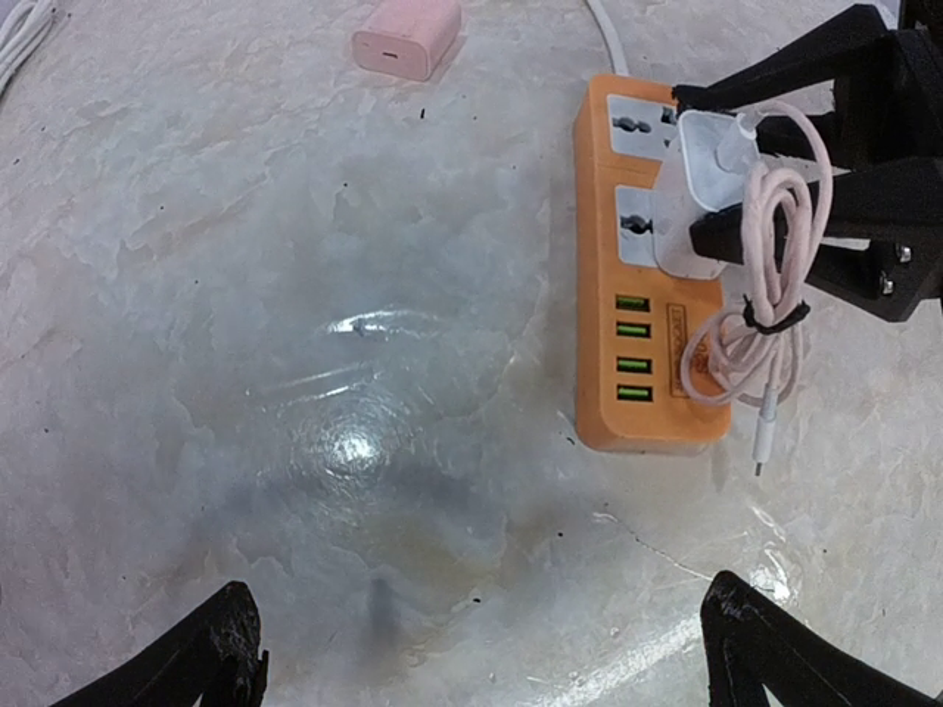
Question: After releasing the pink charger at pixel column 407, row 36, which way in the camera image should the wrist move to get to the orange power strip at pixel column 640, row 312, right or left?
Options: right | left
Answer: right

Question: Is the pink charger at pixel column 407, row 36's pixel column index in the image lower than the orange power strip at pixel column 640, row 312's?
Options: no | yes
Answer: yes

